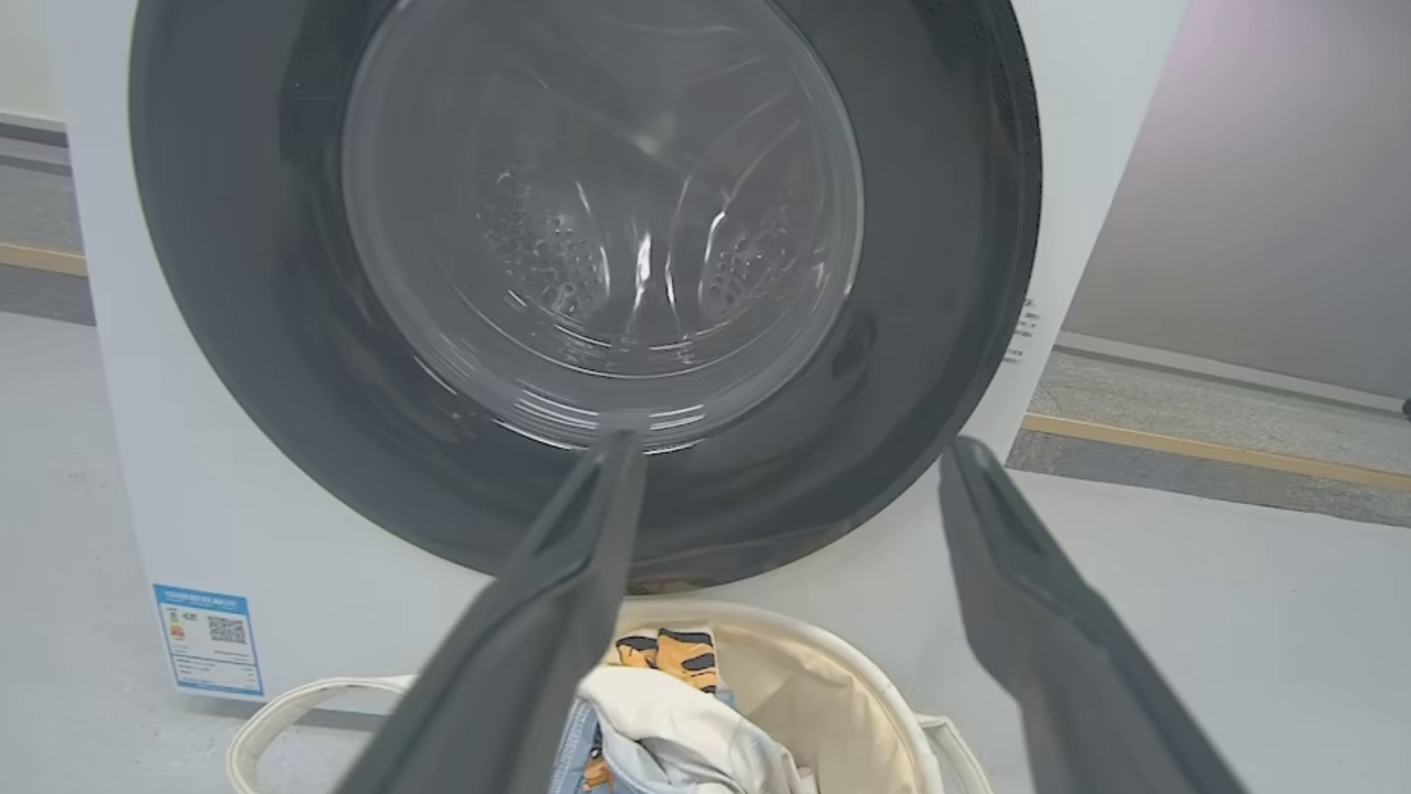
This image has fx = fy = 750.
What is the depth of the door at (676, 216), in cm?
39.9
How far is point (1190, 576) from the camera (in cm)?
110.3
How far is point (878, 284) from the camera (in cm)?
44.6
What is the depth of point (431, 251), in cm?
47.2
